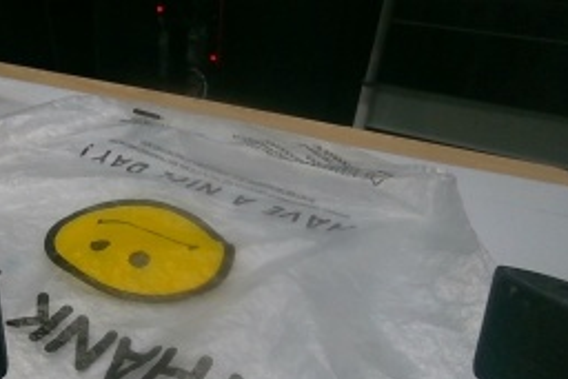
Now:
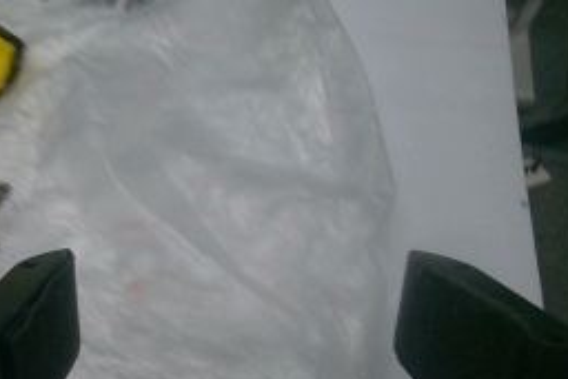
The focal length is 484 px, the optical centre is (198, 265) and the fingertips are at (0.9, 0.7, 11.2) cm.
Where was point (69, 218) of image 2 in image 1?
out of view
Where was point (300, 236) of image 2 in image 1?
out of view
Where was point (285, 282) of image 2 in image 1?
out of view
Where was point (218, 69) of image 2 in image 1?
[398, 298]
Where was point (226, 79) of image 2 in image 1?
[405, 308]
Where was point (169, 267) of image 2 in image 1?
out of view
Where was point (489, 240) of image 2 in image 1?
out of view
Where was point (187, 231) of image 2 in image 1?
out of view
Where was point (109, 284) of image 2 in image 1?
out of view
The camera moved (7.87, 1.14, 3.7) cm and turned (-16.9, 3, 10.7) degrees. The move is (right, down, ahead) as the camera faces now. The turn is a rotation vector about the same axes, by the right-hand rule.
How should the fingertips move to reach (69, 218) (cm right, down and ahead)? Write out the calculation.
Match in image 1: out of view, so can't triangulate
Estimated depth ~ 16.8 cm
Right of the camera = (x - centre x) * depth / focal length = (69 - 198) * 16.8 / 484 = -4.5 cm
Down from the camera = (y - centre y) * depth / focal length = (218 - 265) * 16.8 / 484 = -1.6 cm
Offset = (right, down, depth) - fingertips = (-4.5, -1.6, 16.8) - (0.9, 0.7, 11.2) = (-5.4, -2.3, 5.6) cm
Would closing now pinch that exact spot? no
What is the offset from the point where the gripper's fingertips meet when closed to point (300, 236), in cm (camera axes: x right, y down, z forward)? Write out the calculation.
Match in image 1: out of view, so can't triangulate
Estimated depth ~ 15.7 cm
Right of the camera = (x - centre x) * depth / focal length = (300 - 198) * 15.7 / 484 = 3.3 cm
Down from the camera = (y - centre y) * depth / focal length = (236 - 265) * 15.7 / 484 = -0.9 cm
Offset = (right, down, depth) - fingertips = (3.3, -0.9, 15.7) - (0.9, 0.7, 11.2) = (2.4, -1.6, 4.5) cm
Would closing now pinch that exact spot? no
